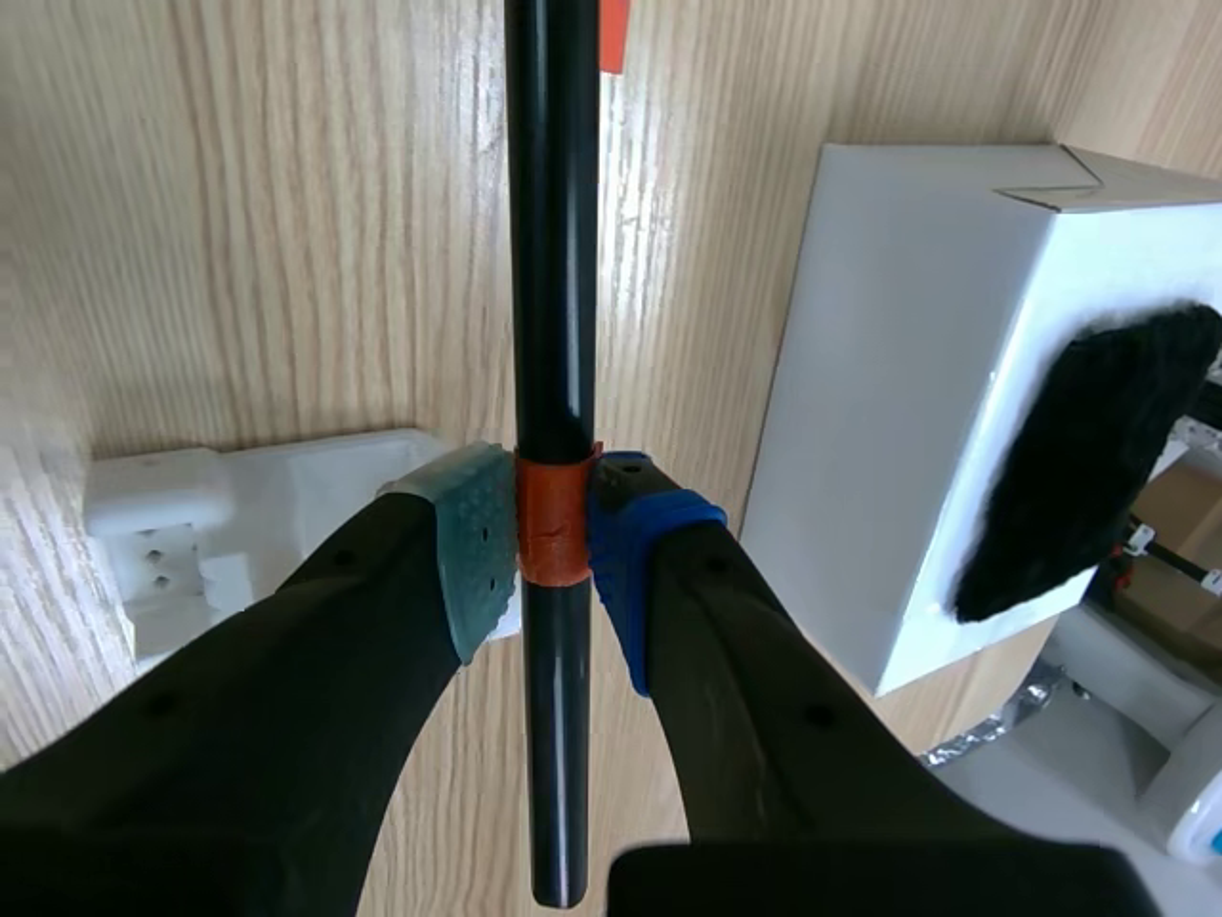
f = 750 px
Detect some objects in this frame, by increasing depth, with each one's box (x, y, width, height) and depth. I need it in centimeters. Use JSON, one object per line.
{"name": "white plastic device", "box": [84, 430, 365, 237], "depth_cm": 17.8}
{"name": "white box", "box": [743, 145, 479, 548], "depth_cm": 18.6}
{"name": "white plastic device", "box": [1052, 606, 170, 258], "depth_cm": 166.4}

